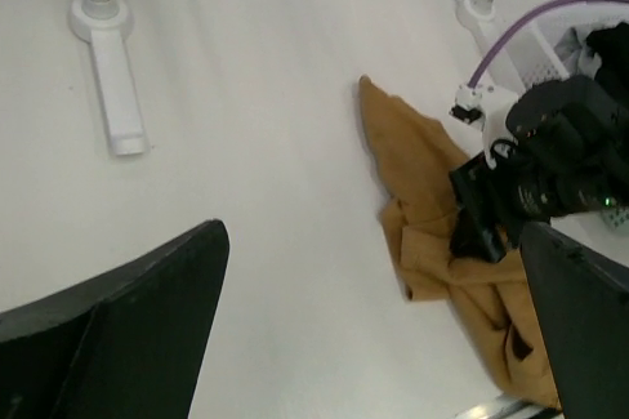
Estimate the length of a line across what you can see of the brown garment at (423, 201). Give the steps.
Real size ≈ 39.3 cm
Endpoints: (360, 83), (530, 400)
Apparent size = sqrt((530 - 360)^2 + (400 - 83)^2) = 360 px
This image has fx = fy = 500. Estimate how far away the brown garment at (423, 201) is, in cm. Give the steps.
Depth = focal length * real size / apparent size = 500 * 39.3 / 360 = 54.6 cm
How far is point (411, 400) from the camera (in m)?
0.469
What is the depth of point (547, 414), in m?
0.506
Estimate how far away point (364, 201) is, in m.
0.563
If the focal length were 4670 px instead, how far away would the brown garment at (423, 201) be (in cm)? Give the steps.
Depth = focal length * real size / apparent size = 4670 * 39.3 / 360 = 509.8 cm
